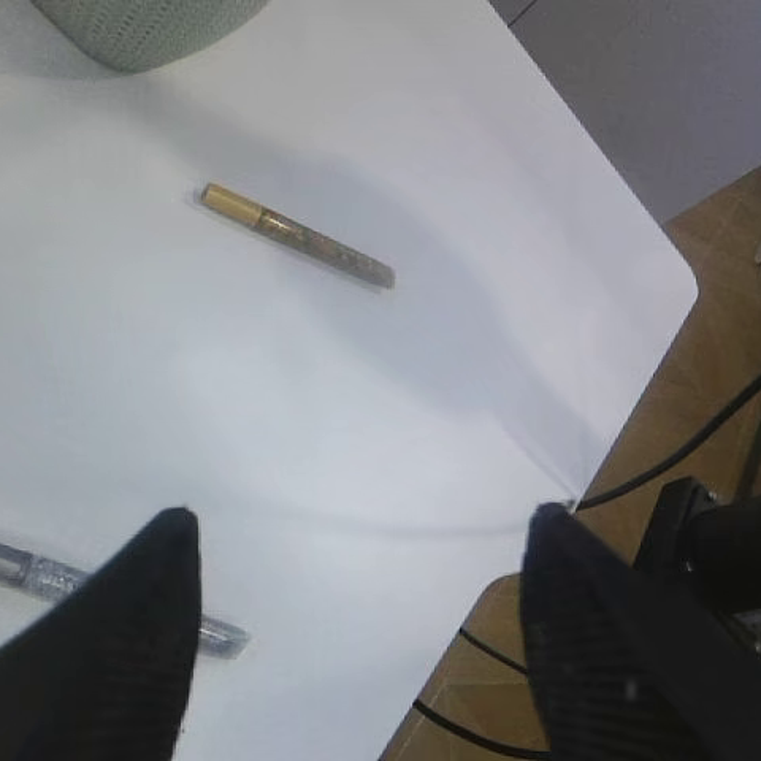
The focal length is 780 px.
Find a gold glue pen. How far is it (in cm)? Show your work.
Pixel: (297, 237)
Edge pixels: (202, 191), (394, 283)
Size in the image = sqrt((394 - 202)^2 + (283 - 191)^2) = 213 px
Real size ≈ 12.7 cm
Distance from the camera = focal length * real size / size in the image = 780 * 12.7 / 213 = 46.5 cm
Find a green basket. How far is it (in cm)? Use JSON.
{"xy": [145, 24], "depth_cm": 38.9}
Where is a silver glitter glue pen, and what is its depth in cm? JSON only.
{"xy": [18, 565], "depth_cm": 29.3}
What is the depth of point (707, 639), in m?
0.082
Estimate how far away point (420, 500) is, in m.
0.431
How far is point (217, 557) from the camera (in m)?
0.350
